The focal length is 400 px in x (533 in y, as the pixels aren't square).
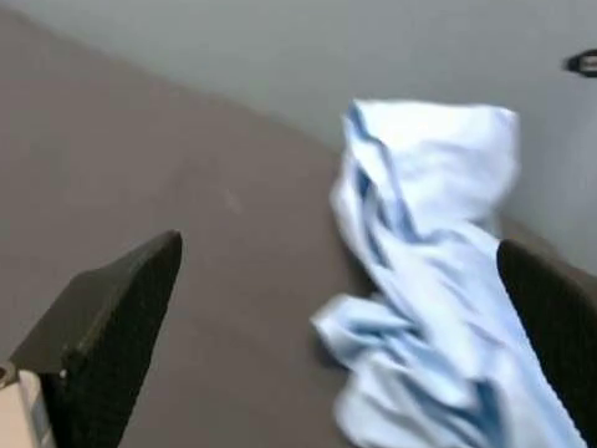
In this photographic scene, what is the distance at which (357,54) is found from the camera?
0.688 m

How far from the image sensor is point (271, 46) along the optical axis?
2.264ft

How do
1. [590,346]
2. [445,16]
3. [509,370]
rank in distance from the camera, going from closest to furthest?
[590,346]
[509,370]
[445,16]

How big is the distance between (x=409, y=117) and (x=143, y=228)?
1.062 feet

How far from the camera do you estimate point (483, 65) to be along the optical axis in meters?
0.686

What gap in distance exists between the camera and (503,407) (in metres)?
0.334

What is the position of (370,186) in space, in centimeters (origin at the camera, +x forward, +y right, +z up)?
(47.9, 8.5, 3.3)

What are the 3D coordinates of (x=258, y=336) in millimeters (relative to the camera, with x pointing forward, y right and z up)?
(362, -37, -77)

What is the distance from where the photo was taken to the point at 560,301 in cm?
10.1

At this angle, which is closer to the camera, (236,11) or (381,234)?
(381,234)

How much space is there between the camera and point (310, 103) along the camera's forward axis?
72.4 centimetres

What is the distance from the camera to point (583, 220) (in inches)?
28.37

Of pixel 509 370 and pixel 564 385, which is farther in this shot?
pixel 509 370

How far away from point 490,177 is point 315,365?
0.282 meters

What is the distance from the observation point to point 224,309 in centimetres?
37.1

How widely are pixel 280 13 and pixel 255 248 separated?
36.2 cm

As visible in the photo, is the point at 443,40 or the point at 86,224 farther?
the point at 443,40

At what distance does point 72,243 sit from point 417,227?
0.345m

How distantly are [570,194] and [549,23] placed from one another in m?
0.247

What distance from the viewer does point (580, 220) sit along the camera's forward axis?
0.727 metres

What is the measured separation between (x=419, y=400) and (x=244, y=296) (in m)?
0.176

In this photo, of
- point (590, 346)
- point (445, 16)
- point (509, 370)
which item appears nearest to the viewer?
point (590, 346)

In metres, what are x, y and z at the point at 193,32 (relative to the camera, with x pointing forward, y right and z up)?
(0.686, -0.175, 0.238)
